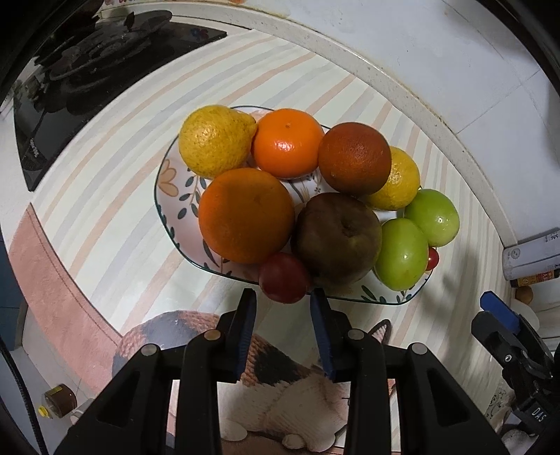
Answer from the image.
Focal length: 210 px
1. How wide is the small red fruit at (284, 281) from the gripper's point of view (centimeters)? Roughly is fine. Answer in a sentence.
The width across the small red fruit at (284, 281) works out to 3 centimeters.
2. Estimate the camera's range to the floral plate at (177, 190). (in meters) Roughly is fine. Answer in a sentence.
From where the picture was taken, the floral plate at (177, 190) is about 0.15 meters away.
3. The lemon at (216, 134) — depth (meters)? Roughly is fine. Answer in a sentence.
The lemon at (216, 134) appears at a camera distance of 0.12 meters.
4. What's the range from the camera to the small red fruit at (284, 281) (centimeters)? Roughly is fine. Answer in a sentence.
Measured from the camera, the small red fruit at (284, 281) is 12 centimeters away.
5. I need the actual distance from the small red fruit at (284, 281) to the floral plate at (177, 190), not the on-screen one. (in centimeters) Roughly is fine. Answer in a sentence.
The 3D distance between the small red fruit at (284, 281) and the floral plate at (177, 190) comes to 11 centimeters.
